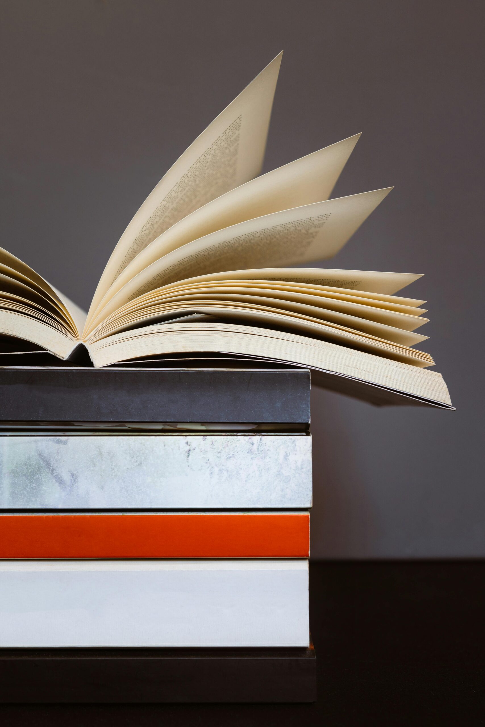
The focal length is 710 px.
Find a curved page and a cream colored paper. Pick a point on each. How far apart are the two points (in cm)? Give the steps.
Curved page: at (201, 171), depth ≈ 26.2 cm
Cream colored paper: at (257, 245), depth ≈ 25.8 cm
Gap in the image plane ≈ 3.5 cm
Depth gap = 26.2 - 25.8 = 0.4 cm
Total distance = sqrt(gap in the image plane^2 + depth gap^2) = sqrt(3.5^2 + 0.4^2) = 3.5 cm
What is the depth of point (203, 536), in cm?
21.9
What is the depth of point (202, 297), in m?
0.234
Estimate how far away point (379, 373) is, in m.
0.226
